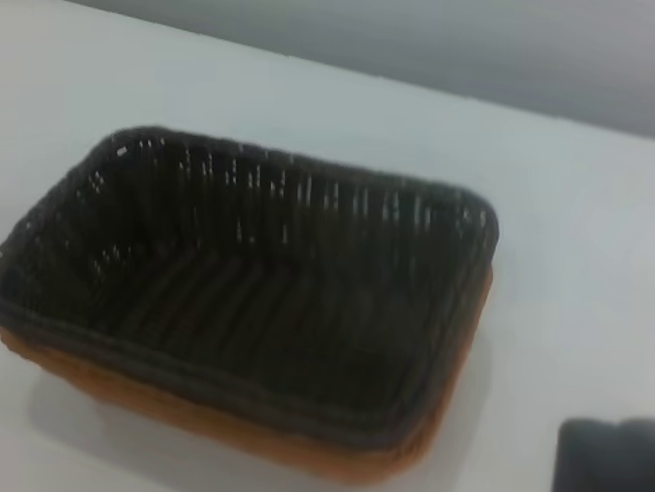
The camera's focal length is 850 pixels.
Going straight from the spot at pixel [165, 106] to the black basket seen at [247, 284] covers 10.5 inches.
The estimated depth of the spot at pixel [196, 443] from the camera is 22.5 inches.
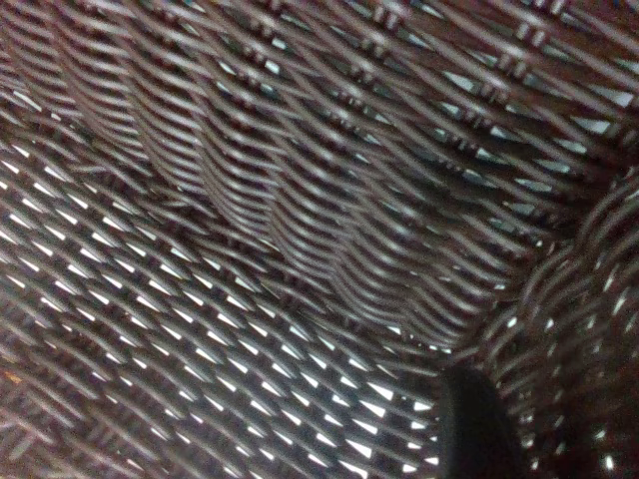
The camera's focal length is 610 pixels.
Going straight from the spot at pixel [181, 199] to the spot at pixel [469, 438] covers 6.7 inches.
The estimated depth of the spot at pixel [502, 410] from the camera is 4.1 inches.
